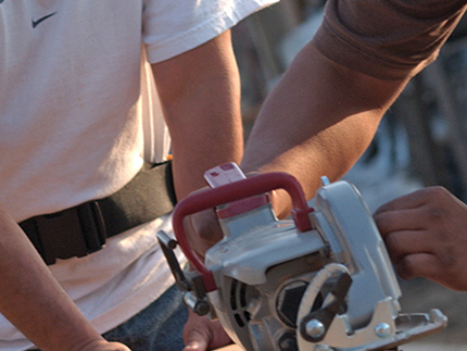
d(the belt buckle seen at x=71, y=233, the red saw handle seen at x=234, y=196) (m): 0.43
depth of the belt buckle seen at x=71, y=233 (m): 1.73
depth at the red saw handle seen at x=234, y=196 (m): 1.36
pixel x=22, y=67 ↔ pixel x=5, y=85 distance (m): 0.03
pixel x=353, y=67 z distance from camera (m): 1.76
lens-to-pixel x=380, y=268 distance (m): 1.30
